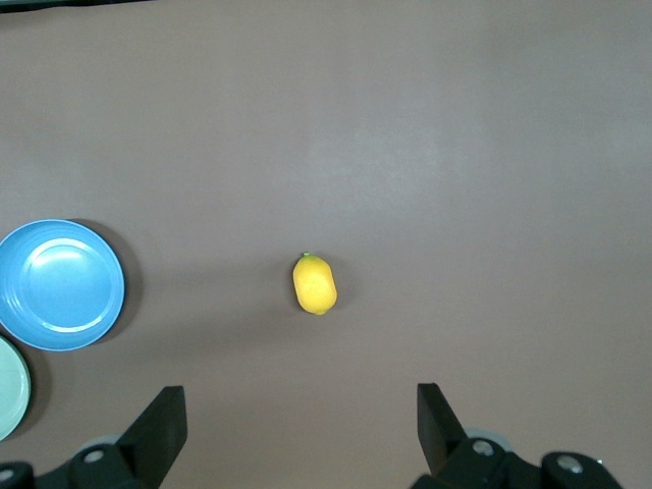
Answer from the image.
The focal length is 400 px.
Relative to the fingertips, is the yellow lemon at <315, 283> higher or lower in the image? The yellow lemon at <315, 283> is higher in the image.
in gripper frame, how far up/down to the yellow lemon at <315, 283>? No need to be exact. It's 4cm down.
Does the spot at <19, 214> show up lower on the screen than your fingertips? No.
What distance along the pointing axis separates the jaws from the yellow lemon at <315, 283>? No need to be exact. 38cm or so.
